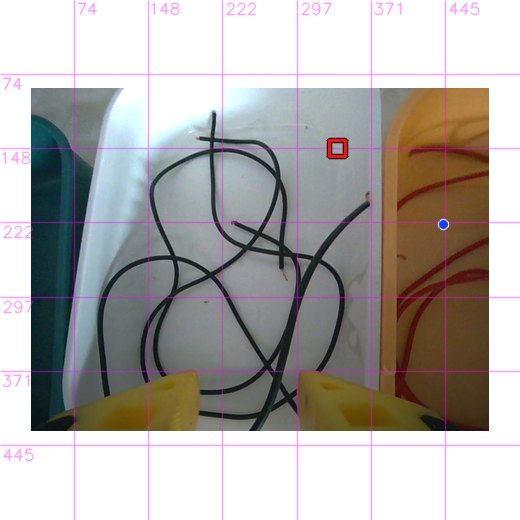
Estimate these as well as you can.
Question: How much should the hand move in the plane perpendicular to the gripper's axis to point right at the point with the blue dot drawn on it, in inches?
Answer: right by 5.0 in, up by 0.7 in

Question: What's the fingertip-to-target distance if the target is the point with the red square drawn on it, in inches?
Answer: 7.0 in

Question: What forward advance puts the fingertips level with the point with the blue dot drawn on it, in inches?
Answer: 4.5 in

